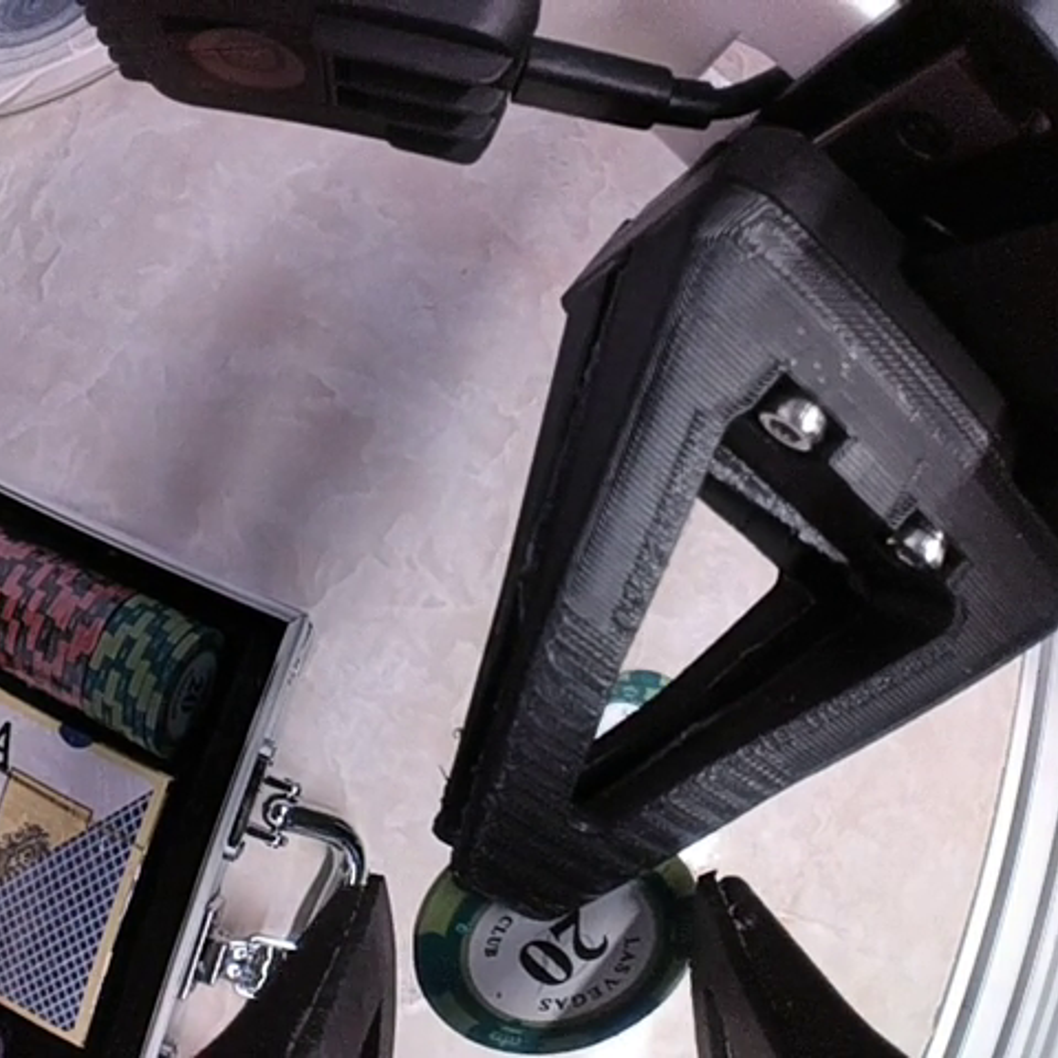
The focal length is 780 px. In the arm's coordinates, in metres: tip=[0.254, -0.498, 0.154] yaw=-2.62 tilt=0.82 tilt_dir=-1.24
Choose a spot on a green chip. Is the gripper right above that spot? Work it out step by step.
Green chip: at (525, 986)
Spot straight below the gripper: (541, 915)
Error right in the image ≈ -0.003 m
Error up in the image ≈ -0.010 m
Image right, in the arm's axes = (cos(yaw), sin(yaw)) = (cos(-2.62), sin(-2.62)) = (-0.867, -0.498)
Image up, in the arm's axes = (-sin(yaw), cos(yaw)) = (0.498, -0.867)
Move = error right * image right + error up * image up = -0.003 * (-0.867, -0.498) + (-0.010) * (0.498, -0.867) = (-0.002, 0.010) m
New position = tip + move = (0.254, -0.498) + (-0.002, 0.010) = (0.252, -0.488) m
Length of the move = sqrt((-0.002)^2 + 0.010^2) = 0.010 m
Lined up (within 0.02 m)? 0.010 < 0.02, so yes
